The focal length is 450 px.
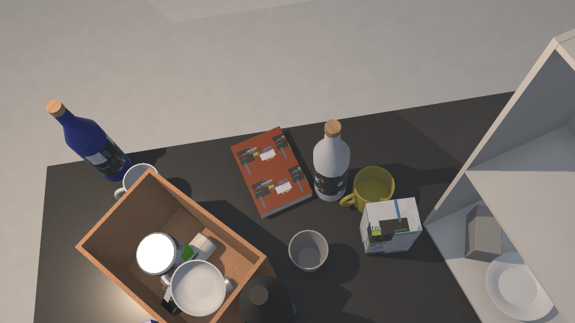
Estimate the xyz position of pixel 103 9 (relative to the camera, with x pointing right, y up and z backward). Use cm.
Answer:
(-93.1, 76.9, -229.7)

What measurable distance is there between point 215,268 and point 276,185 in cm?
27.9

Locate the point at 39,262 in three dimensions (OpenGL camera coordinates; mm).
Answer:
(-583, -237, -1065)

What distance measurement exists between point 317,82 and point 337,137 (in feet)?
4.041

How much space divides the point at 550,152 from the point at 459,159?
1.173ft

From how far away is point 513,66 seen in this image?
199.1 cm

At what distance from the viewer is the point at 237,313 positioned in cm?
87.2

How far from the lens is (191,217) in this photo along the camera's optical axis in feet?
3.550

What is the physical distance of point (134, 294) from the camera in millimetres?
801

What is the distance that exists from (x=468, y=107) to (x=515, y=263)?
0.400m

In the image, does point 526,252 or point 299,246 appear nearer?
point 526,252

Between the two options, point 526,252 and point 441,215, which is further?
point 441,215

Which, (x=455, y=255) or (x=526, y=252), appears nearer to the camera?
(x=526, y=252)

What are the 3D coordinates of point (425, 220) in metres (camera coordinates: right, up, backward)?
(0.308, -0.133, -1.016)

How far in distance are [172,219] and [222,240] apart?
0.136 m

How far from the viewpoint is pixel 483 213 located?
955 millimetres

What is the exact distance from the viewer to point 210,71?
2093 millimetres

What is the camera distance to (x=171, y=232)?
107.1 cm

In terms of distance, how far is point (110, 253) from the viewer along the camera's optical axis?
944mm

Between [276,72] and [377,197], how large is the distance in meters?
1.140

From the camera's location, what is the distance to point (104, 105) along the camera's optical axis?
2.055 m
